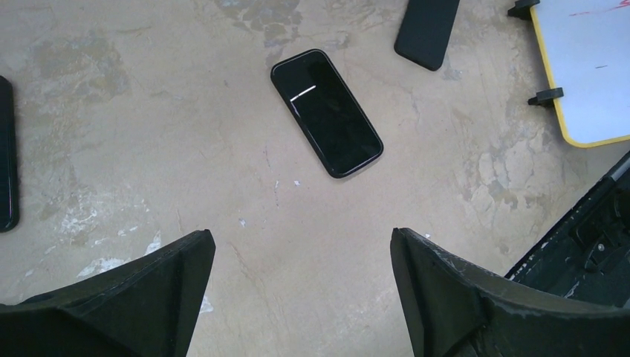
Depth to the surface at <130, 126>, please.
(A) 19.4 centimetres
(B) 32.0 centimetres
B
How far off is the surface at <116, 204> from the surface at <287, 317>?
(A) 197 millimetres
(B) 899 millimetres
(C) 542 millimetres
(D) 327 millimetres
A
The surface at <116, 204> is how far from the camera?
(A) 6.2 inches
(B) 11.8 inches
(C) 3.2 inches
B
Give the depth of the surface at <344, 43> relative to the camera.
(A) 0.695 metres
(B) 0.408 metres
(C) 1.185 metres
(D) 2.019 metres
B
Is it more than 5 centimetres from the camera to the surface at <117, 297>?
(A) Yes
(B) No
A
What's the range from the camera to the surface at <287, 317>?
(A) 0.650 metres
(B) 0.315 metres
B
